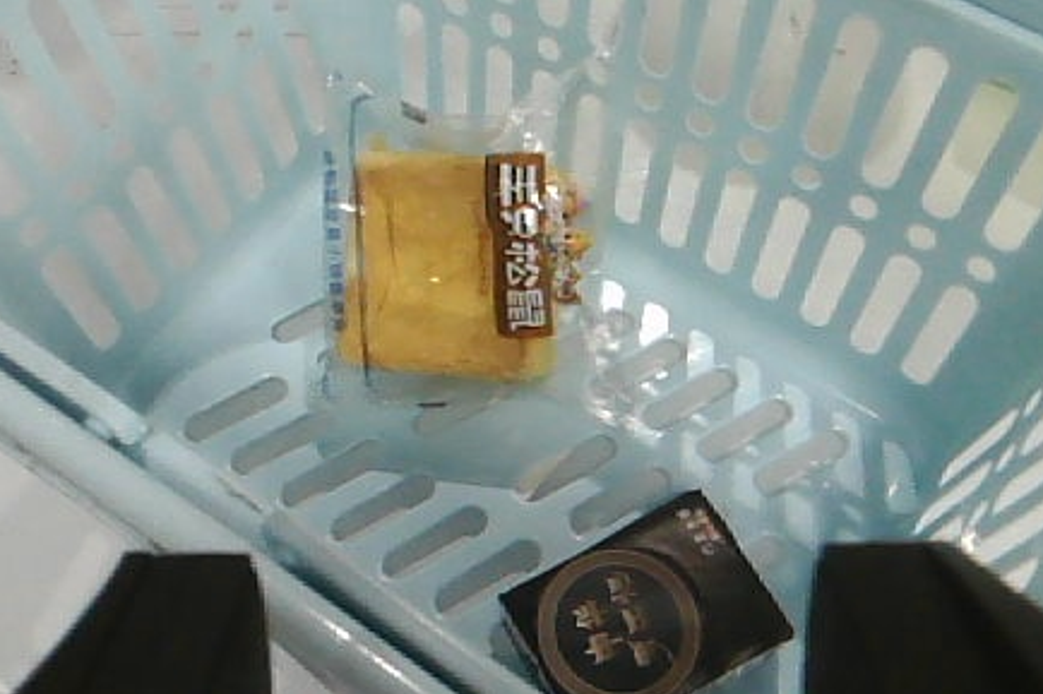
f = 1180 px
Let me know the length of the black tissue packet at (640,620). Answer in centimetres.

7

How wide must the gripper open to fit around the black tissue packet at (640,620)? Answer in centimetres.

5

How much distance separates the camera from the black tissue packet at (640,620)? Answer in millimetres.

356

